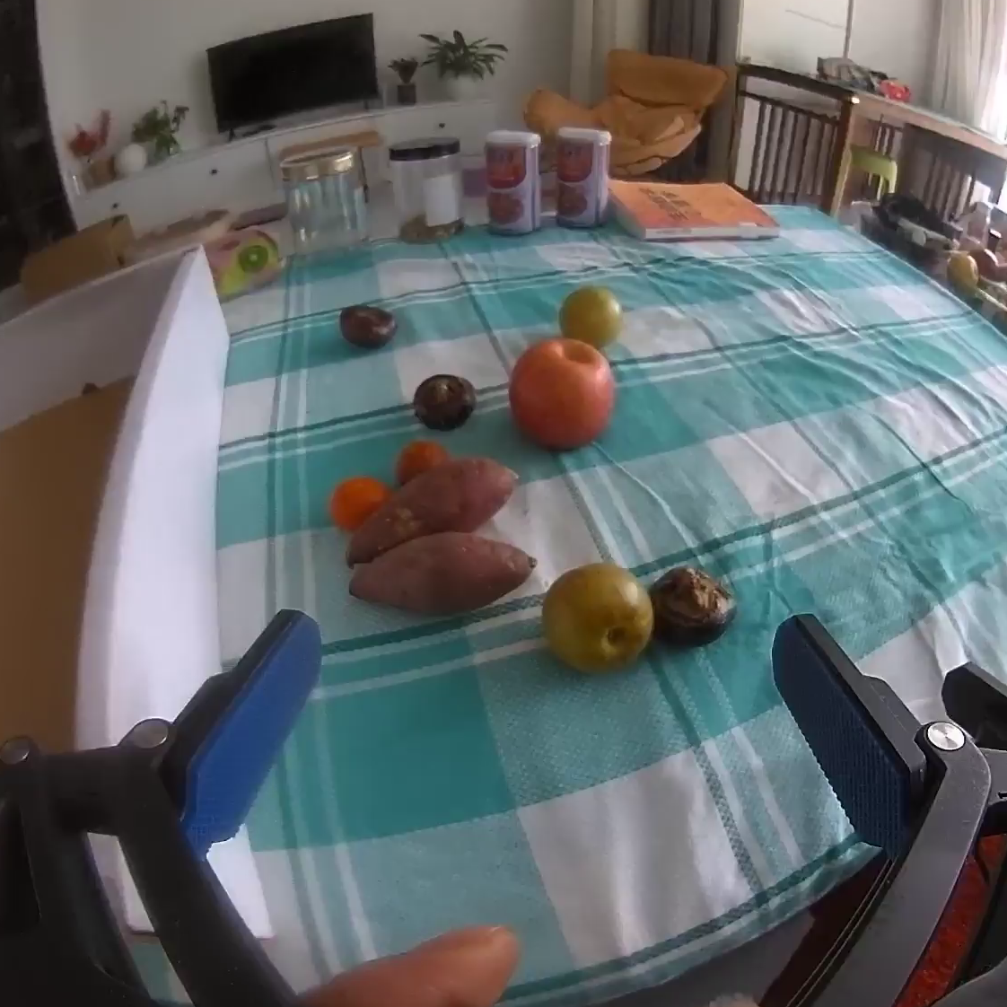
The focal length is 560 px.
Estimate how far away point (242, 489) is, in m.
0.32
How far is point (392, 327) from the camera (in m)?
0.43
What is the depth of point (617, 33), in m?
2.11
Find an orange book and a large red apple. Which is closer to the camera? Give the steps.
Orange book: pixel (652, 210), depth ≈ 62.3 cm
Large red apple: pixel (562, 385), depth ≈ 31.6 cm
Depths: 31.6 < 62.3
Answer: large red apple
